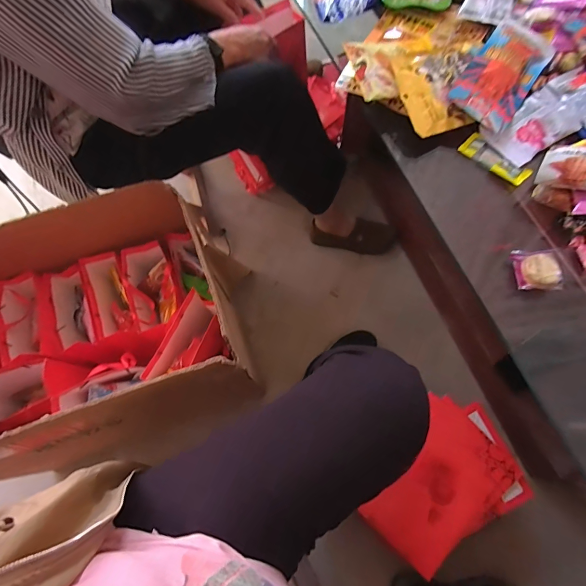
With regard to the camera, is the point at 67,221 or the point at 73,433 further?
the point at 67,221

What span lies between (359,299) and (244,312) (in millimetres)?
324

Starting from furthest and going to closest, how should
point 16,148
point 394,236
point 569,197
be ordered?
point 394,236
point 16,148
point 569,197

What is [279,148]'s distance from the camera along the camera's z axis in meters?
0.737

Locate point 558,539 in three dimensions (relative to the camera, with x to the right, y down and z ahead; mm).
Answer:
(542, 504, 702)

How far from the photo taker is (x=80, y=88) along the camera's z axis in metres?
0.504

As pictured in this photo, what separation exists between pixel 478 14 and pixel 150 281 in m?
0.790

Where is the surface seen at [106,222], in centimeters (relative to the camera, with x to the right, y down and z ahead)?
(-36.4, -13.8, 67.3)

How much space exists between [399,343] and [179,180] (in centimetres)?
80.6

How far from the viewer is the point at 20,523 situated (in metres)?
0.263

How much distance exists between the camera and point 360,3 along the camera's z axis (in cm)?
61.2

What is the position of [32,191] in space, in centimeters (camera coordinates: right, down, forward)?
(-86.8, -33.8, 114.5)

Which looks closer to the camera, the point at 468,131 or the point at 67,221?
the point at 468,131

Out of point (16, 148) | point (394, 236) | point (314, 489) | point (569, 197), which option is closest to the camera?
point (314, 489)

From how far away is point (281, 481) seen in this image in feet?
1.400

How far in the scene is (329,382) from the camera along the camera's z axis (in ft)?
1.459

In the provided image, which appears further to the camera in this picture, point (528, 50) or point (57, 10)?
point (528, 50)

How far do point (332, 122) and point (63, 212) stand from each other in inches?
28.73

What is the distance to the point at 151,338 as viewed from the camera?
0.677 m

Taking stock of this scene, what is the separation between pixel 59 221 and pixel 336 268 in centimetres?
65.8

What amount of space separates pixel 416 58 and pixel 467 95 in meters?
0.100

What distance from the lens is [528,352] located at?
1254mm

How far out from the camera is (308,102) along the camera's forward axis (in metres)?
0.694
